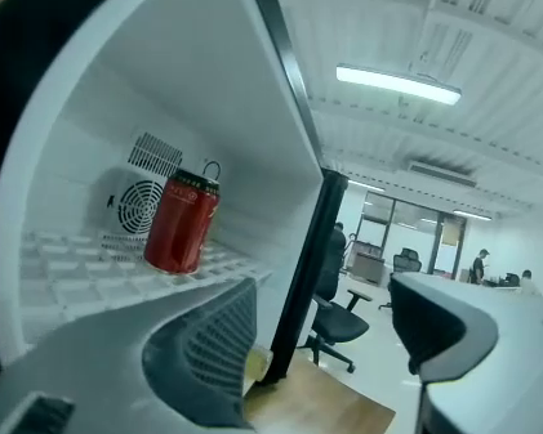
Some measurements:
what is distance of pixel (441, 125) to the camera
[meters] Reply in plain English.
The depth is 1.97 metres.
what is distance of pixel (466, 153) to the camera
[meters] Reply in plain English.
The depth is 2.13 metres.
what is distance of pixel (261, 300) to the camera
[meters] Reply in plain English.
The depth is 0.39 metres.
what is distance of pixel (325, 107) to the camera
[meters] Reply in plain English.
The depth is 2.82 metres.
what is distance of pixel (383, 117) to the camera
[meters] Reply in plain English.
The depth is 2.45 metres.
